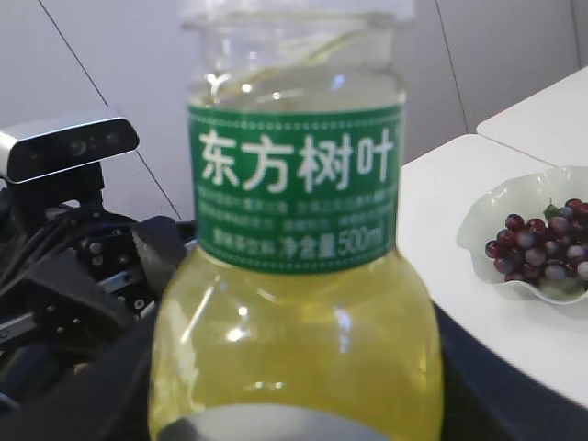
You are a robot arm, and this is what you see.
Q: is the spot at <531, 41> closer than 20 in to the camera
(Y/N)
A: N
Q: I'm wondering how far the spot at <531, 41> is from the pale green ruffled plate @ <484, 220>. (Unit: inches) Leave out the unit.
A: 36.9
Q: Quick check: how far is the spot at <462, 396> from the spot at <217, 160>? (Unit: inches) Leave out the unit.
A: 2.2
